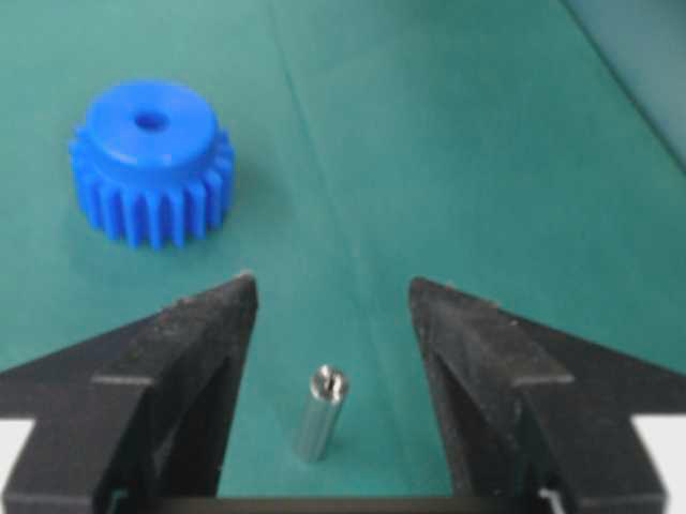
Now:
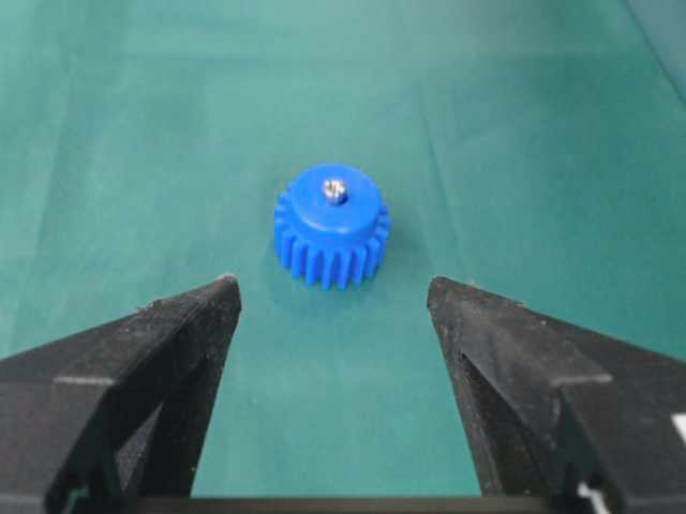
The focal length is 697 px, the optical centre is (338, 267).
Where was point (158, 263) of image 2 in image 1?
out of view
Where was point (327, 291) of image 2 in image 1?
[160, 251]
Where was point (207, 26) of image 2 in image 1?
out of view
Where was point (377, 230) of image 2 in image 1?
[217, 162]
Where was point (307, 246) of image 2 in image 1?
[120, 192]
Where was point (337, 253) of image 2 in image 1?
[164, 197]
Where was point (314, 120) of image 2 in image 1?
[141, 47]
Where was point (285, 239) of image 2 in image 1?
[89, 187]
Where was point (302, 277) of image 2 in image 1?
[122, 236]
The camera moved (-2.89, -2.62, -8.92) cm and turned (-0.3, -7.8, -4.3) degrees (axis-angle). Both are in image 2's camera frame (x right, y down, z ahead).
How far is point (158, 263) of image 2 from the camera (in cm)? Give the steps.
Same point in image 1: out of view, so can't triangulate
Estimated depth ≈ 39.2 cm
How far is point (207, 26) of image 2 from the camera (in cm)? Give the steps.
Same point in image 1: out of view, so can't triangulate
Estimated depth ≈ 52.1 cm
